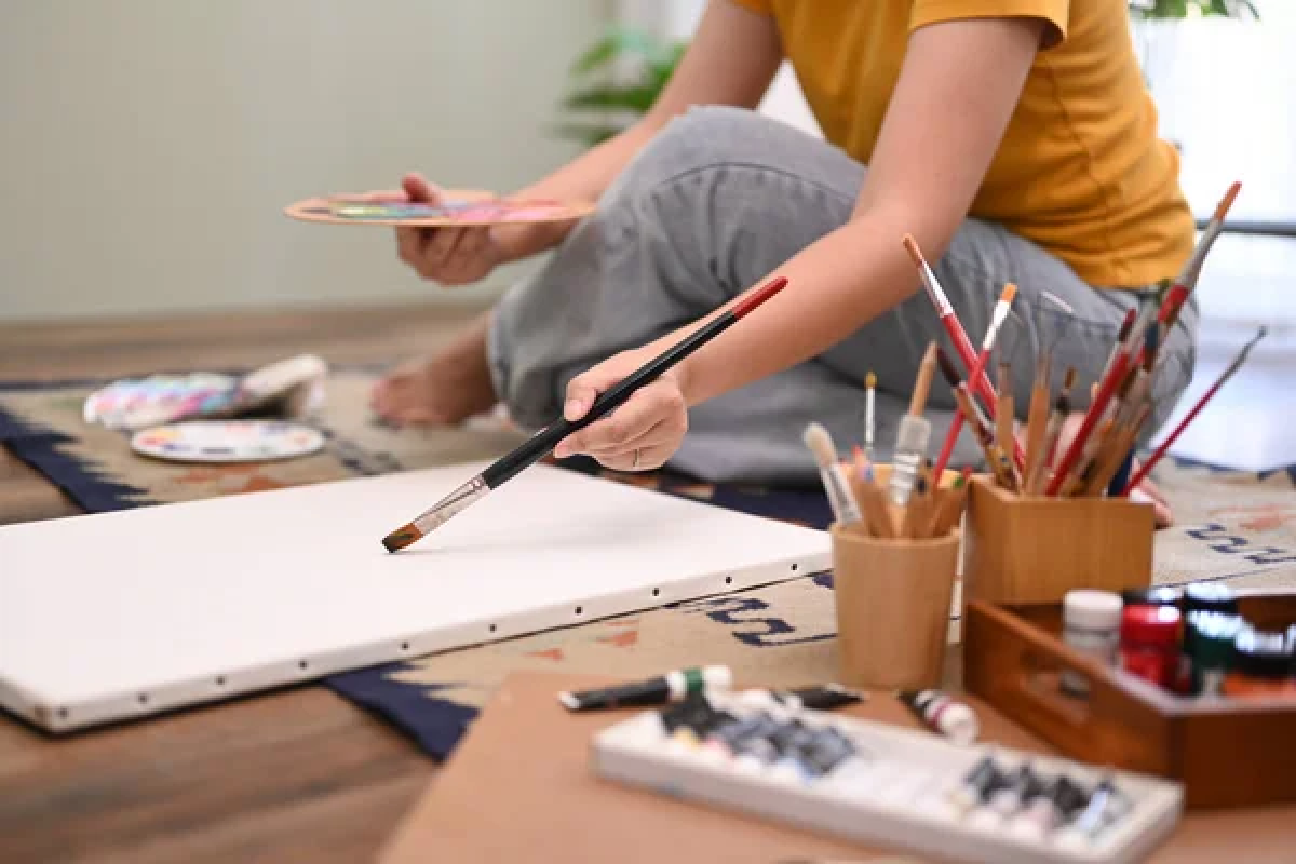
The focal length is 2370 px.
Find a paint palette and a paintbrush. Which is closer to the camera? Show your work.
Paint palette: pixel (439, 212), depth ≈ 173.0 cm
Paintbrush: pixel (569, 428), depth ≈ 142.5 cm
Compare the depths: 142.5 < 173.0
Closer to the camera: paintbrush
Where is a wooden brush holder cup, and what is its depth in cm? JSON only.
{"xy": [1053, 545], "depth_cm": 128.4}
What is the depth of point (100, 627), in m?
1.33
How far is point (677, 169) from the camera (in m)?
1.77
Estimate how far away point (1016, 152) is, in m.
1.73
